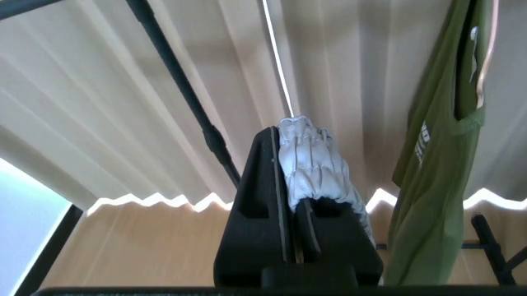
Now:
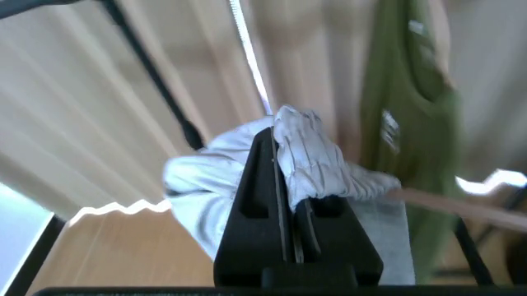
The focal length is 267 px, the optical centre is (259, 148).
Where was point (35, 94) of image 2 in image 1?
[56, 87]
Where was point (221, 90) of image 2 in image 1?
[242, 89]
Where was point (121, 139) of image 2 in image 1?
[139, 134]
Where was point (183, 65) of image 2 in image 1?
[204, 63]
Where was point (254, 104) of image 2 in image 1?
[278, 105]
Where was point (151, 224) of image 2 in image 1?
[166, 218]
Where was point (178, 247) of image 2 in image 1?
[191, 243]
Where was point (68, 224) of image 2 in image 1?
[86, 214]
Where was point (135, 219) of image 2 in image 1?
[150, 211]
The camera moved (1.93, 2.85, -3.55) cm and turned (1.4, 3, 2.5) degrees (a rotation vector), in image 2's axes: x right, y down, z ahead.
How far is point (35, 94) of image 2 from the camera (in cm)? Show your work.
In image 1: (56, 87)
Lens distortion: small
Without the rotation = (56, 87) rotated by (-1.4, -3, -2.5) degrees = (32, 101)
Shift in y = 101 − 94 = 7 px, too small to triangulate
Depth ≈ 80.3 cm
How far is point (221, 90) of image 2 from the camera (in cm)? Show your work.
In image 1: (242, 89)
Lens distortion: small
Without the rotation = (242, 89) rotated by (-1.4, -3, -2.5) degrees = (226, 97)
Shift in y = 97 − 90 = 7 px, too small to triangulate
Depth ≈ 75.4 cm
